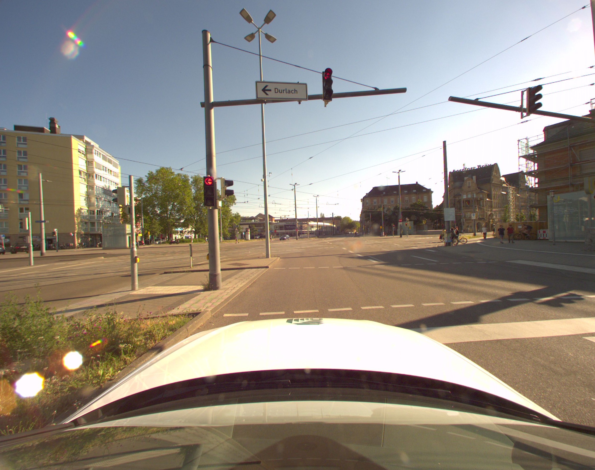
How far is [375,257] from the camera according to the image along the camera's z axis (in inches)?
577

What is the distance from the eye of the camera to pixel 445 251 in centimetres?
1778

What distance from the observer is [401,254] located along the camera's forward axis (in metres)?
15.9

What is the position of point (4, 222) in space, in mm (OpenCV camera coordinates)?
(-56185, -2155, 42072)

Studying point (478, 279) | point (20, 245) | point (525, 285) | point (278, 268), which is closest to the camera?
point (525, 285)

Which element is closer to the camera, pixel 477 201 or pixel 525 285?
pixel 525 285

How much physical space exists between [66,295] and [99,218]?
60.4m

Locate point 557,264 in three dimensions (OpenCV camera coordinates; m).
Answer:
(11.29, 1.35, 9.81)

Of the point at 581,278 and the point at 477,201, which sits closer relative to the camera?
the point at 581,278

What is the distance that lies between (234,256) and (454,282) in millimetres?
13757

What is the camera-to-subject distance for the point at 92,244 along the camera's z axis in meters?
57.8

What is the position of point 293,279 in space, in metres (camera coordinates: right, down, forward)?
(-0.27, 1.59, 7.77)

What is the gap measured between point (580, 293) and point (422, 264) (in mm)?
5515

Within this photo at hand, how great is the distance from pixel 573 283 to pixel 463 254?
9414 millimetres

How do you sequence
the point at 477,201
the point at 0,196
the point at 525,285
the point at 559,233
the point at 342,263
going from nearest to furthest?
the point at 525,285 → the point at 342,263 → the point at 559,233 → the point at 0,196 → the point at 477,201

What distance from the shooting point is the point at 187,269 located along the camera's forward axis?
33.8ft

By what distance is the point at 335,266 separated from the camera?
10.7 metres

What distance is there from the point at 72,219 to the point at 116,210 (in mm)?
15045

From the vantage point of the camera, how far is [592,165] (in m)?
23.4

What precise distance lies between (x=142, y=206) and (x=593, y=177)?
247 ft

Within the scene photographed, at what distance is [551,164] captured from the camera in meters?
25.8

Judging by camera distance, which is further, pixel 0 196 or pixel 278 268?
pixel 0 196

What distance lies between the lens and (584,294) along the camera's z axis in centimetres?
540
